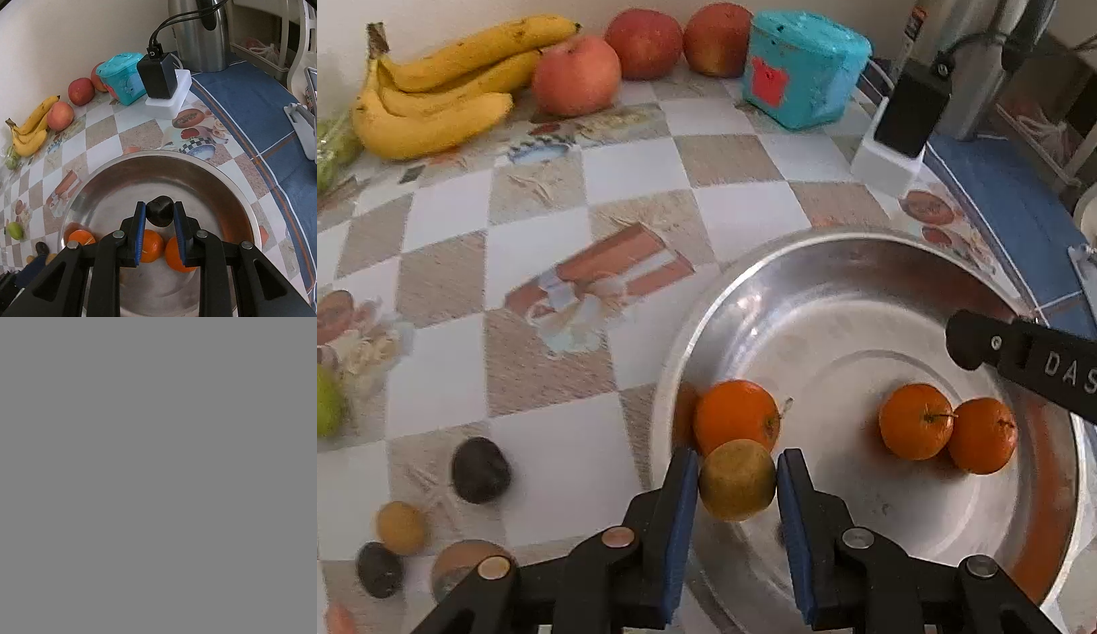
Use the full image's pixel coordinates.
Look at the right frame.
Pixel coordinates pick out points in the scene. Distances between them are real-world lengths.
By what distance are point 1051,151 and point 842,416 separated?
0.539m

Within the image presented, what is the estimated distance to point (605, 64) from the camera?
0.879 feet

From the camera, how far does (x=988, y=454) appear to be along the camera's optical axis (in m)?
0.154

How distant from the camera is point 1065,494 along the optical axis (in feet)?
0.475

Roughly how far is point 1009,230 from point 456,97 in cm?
49.1

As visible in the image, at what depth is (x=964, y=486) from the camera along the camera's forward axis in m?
0.172

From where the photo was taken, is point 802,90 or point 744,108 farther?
point 744,108

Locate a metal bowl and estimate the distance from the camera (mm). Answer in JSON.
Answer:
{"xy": [858, 254], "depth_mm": 212}

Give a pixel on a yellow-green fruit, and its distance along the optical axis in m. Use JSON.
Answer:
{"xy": [738, 482], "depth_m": 0.112}

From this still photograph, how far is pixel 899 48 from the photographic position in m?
0.434

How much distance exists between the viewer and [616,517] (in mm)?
158

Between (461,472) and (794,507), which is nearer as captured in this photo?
(794,507)

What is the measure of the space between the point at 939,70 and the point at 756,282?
19.8 cm

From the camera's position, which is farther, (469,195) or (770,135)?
(770,135)

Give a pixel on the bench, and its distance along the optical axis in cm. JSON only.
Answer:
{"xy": [624, 159], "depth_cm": 26.8}

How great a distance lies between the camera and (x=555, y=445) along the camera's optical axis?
17.1 centimetres

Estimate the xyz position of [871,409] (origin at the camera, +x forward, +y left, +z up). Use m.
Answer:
(0.192, -0.083, -0.046)

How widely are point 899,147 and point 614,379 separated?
0.820ft

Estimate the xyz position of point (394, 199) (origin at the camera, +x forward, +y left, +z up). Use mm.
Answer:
(240, 239, 94)

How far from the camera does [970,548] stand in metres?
0.154
